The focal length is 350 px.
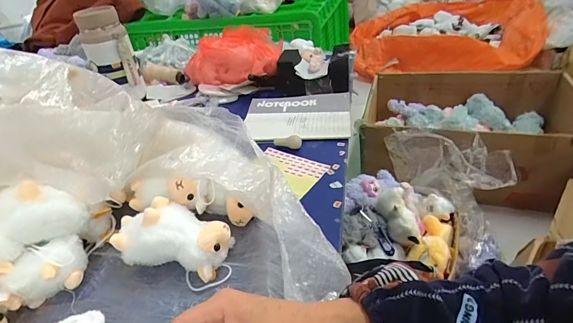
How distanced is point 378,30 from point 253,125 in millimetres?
2136

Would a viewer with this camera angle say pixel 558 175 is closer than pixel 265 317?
No

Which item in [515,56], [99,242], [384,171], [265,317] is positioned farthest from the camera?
[515,56]

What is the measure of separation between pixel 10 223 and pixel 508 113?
158.3cm

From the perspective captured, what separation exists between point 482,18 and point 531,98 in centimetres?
133.0

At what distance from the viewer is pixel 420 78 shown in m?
1.44

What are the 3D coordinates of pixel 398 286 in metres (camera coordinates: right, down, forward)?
(0.090, 0.101, 0.280)

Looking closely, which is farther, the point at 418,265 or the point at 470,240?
the point at 470,240

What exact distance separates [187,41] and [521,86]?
3.919ft

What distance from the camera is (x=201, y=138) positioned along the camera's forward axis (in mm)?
436

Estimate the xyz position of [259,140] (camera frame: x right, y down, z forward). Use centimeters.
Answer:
(-4.6, -3.6, 59.8)

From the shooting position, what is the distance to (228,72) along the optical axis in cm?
79.3

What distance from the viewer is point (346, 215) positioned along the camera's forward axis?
0.80 metres

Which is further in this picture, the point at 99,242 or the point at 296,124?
the point at 296,124

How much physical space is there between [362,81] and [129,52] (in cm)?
148.6

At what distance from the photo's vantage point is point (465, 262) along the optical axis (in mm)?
908

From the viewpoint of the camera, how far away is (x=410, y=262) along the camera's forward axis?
720mm

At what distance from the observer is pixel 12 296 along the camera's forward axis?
34.9 centimetres

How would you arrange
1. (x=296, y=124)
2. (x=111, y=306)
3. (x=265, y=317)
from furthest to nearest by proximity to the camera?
(x=296, y=124) > (x=111, y=306) > (x=265, y=317)

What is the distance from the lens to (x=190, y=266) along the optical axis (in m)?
0.37

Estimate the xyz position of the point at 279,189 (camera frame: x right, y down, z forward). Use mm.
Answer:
(-8, 32, 396)

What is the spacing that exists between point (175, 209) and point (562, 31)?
219.1 centimetres

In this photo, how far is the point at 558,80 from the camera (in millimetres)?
1237
